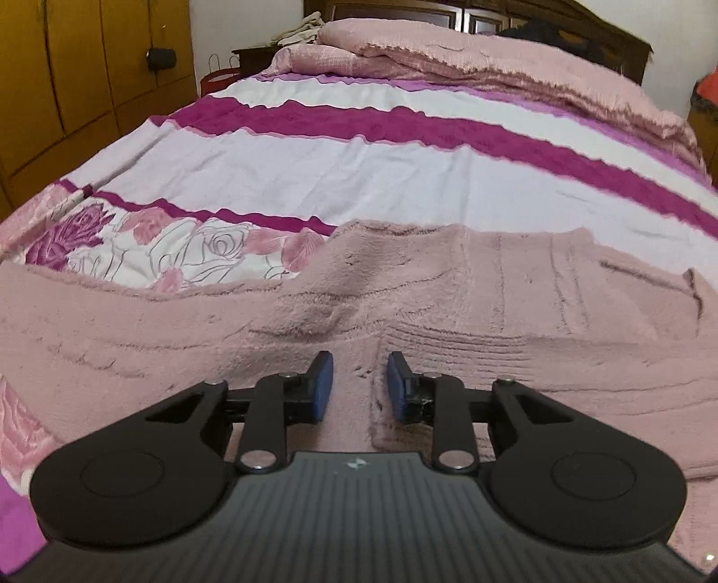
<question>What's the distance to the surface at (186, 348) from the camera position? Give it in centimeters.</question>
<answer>Roughly 16.2 centimeters.</answer>
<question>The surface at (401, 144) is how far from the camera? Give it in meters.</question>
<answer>Estimated at 0.403 meters.</answer>
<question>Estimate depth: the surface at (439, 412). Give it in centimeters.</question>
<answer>Close to 8.1 centimeters.</answer>
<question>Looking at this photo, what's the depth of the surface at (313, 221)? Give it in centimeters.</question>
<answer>About 26.5 centimeters from the camera.</answer>
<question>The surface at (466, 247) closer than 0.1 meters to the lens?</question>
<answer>no</answer>
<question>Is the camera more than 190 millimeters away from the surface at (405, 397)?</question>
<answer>no</answer>
